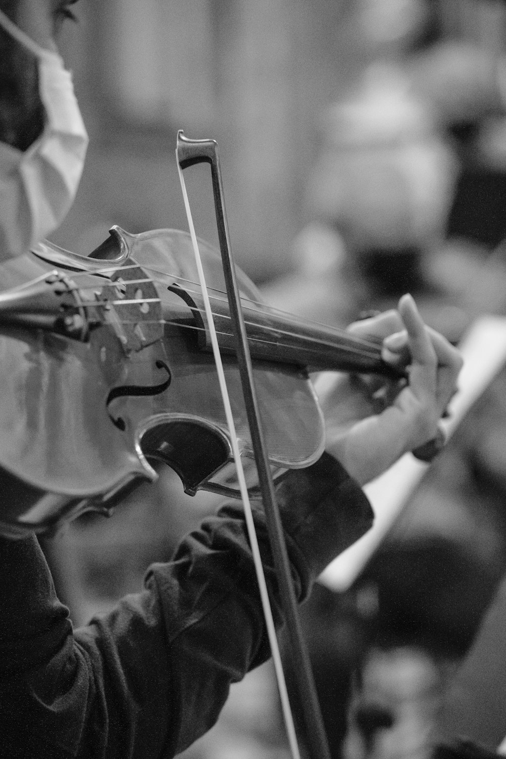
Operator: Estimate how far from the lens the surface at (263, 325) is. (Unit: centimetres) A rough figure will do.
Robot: 85 centimetres.
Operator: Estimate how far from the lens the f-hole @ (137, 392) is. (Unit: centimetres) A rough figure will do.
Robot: 74 centimetres.
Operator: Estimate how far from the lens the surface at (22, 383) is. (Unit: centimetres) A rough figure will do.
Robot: 66 centimetres.
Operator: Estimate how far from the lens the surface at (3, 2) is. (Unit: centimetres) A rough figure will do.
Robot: 59 centimetres.
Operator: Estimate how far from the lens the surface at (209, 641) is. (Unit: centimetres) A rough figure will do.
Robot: 81 centimetres.
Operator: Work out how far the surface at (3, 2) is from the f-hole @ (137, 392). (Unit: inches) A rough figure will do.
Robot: 10 inches.
